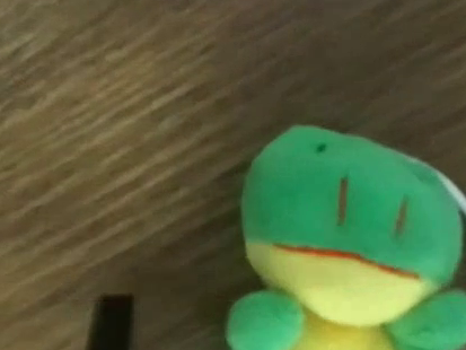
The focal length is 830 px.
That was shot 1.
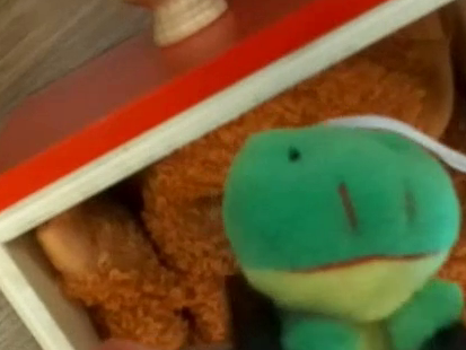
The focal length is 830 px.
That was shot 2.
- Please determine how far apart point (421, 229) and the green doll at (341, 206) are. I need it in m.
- 0.014 meters
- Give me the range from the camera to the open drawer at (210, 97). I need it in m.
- 0.149 meters
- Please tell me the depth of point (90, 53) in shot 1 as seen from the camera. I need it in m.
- 0.158 meters
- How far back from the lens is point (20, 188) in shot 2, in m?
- 0.153 meters
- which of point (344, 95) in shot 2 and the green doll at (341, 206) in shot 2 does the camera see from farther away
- Point (344, 95) in shot 2
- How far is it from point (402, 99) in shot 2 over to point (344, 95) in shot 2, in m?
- 0.012 meters
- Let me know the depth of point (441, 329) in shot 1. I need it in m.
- 0.149 meters
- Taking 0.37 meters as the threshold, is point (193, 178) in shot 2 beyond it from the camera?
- No
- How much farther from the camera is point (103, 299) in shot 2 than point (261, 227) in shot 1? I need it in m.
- 0.024 meters
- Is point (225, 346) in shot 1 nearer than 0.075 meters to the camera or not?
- No
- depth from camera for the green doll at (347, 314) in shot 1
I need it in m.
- 0.149 meters
